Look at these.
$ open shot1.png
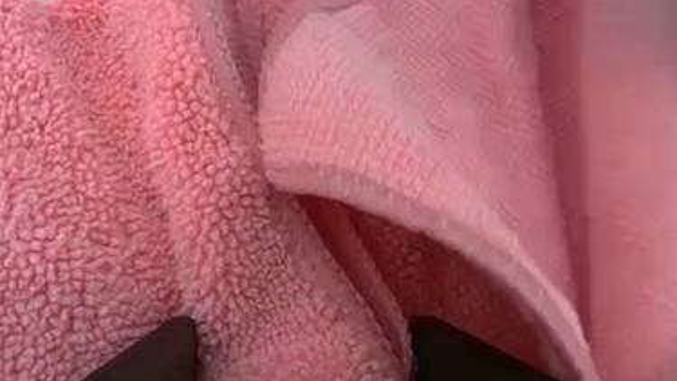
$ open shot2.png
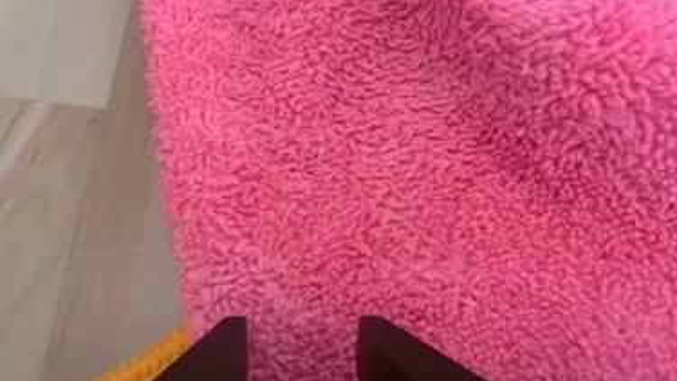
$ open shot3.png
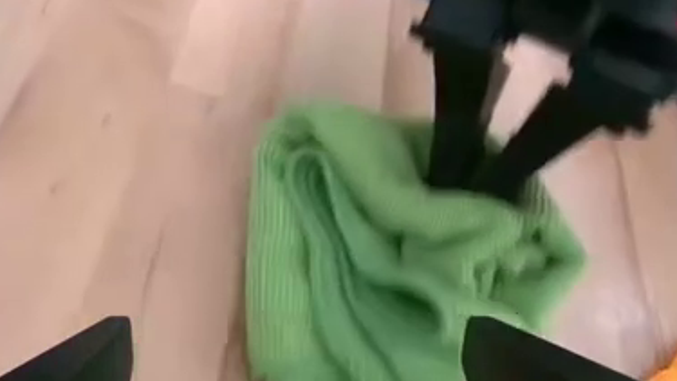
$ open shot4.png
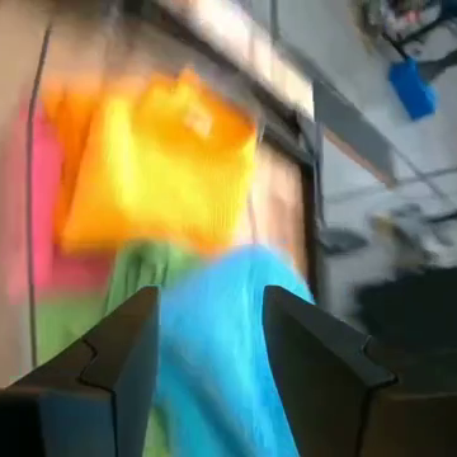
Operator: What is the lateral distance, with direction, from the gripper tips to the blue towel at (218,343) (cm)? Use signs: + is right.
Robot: +0.7
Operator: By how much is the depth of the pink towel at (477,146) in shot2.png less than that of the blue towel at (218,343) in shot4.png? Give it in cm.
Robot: 5.2
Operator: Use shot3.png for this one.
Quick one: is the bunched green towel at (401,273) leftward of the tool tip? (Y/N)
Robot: N
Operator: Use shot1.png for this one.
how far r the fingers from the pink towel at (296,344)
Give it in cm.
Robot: 1.2
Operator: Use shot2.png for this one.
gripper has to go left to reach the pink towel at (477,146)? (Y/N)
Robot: N
